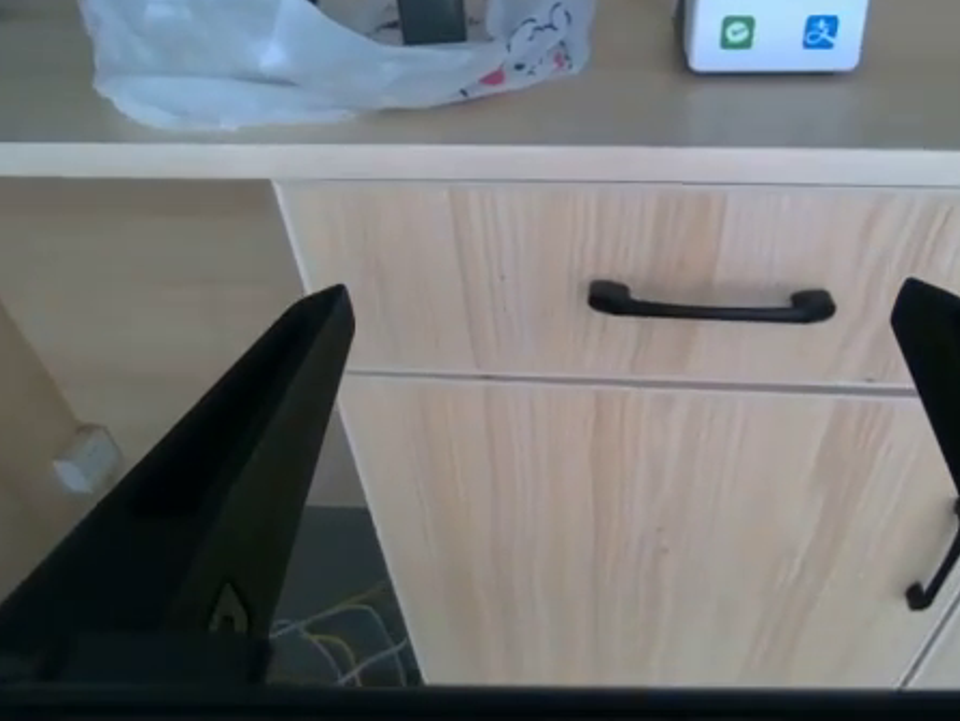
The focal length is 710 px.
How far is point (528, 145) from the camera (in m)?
0.330
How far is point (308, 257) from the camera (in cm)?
37.1
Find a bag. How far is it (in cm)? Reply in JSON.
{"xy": [207, 33], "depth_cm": 26.9}
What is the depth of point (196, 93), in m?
0.344
